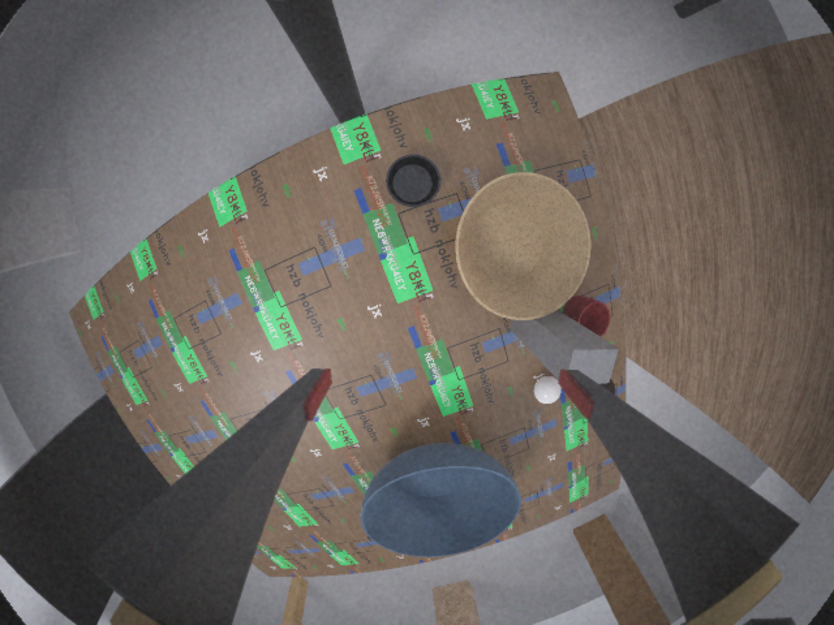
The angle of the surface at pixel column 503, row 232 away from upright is 90 deg.
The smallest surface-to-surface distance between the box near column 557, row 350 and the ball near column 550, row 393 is 0.06 m.
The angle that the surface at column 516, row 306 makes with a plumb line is 22 deg.
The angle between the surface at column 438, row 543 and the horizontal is 80 deg.
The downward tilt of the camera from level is 73 deg.
